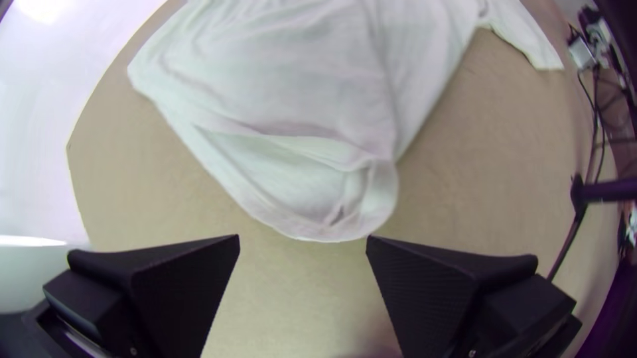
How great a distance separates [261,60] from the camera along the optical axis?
224 millimetres

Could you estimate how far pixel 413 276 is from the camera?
2.68 inches

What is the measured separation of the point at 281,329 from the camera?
192 millimetres

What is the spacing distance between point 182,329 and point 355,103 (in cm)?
20.9

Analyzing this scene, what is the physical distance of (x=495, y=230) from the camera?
0.544 feet

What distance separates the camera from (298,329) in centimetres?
19.0

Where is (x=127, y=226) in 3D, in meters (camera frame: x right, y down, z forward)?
(-0.240, 0.061, 0.238)

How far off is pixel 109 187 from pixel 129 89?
0.515ft

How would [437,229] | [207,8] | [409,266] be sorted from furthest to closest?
1. [207,8]
2. [437,229]
3. [409,266]

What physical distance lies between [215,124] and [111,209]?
0.22 meters

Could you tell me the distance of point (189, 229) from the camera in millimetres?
219

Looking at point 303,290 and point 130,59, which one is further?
point 130,59

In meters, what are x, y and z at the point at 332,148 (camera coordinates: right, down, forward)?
(0.025, -0.029, 0.201)

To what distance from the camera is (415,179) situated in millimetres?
186

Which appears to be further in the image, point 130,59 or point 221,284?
point 130,59

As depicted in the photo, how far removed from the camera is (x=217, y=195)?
0.709ft

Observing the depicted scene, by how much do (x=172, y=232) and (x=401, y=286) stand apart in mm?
237

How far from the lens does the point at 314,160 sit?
203mm

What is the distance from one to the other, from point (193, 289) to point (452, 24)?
13.65 inches

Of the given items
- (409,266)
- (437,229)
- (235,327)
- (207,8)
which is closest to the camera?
(409,266)

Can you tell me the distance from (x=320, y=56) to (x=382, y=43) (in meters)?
0.07

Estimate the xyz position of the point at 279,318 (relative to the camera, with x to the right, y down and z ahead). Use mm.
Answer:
(-24, 133, 194)

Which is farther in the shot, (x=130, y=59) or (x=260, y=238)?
(x=130, y=59)
